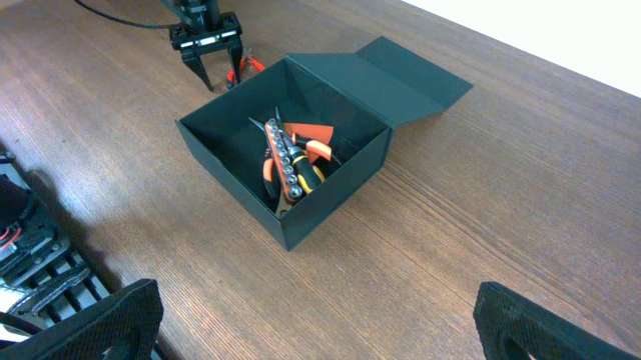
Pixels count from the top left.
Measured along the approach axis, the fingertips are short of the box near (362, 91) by 39 cm.
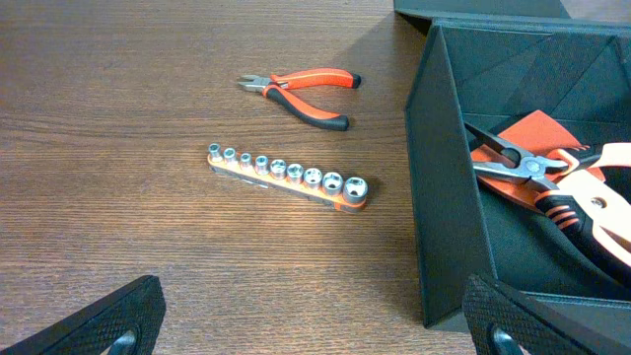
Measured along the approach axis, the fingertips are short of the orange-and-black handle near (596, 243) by 9 cm.
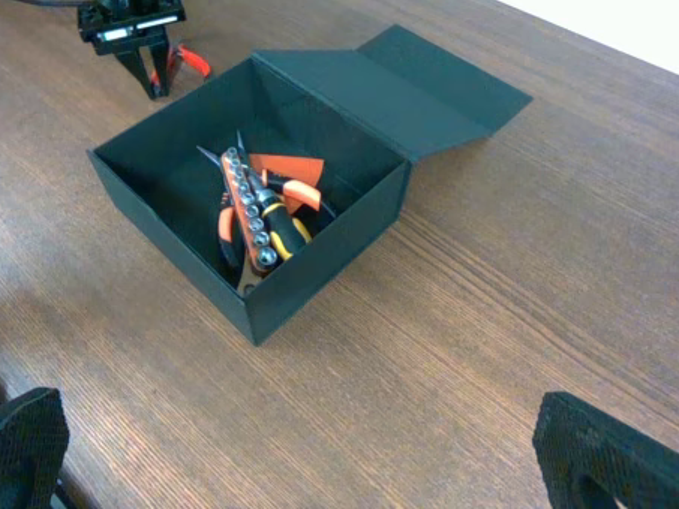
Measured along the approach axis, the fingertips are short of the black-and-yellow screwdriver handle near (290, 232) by 30 cm.
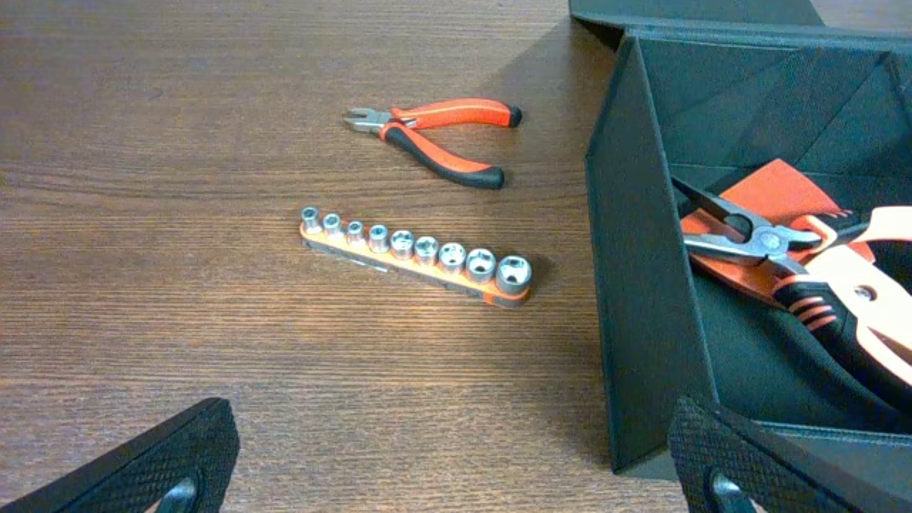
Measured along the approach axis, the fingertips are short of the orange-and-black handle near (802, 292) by 11 cm.
